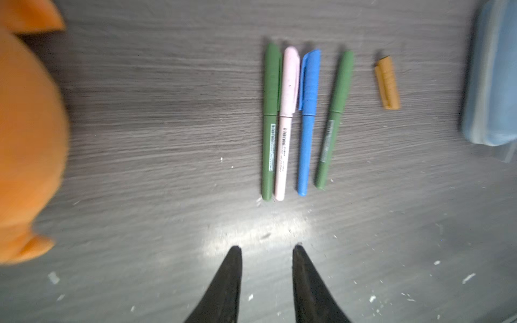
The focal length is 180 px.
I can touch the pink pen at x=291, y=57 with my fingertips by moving 0.027 meters right, 0.087 meters up and 0.123 meters forward.
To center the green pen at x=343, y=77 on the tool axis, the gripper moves 0.083 meters right and 0.070 meters up.
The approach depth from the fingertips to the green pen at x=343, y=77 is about 0.136 meters.
